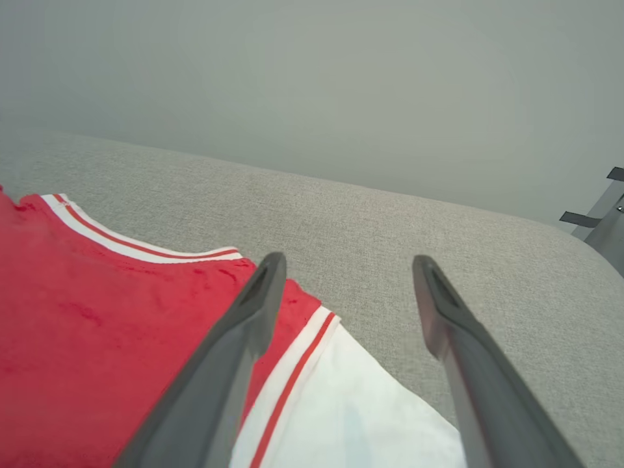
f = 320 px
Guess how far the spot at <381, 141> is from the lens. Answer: Around 47.4 cm.
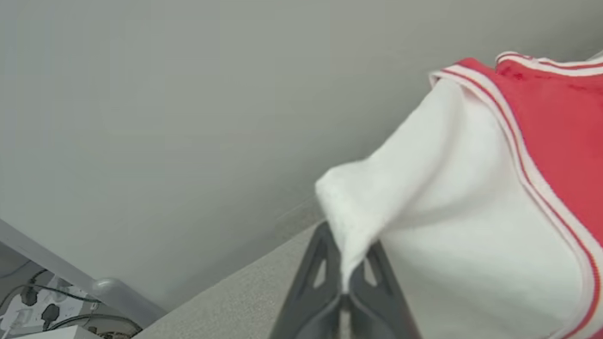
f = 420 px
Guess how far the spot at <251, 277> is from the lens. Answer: Around 40.9 cm.
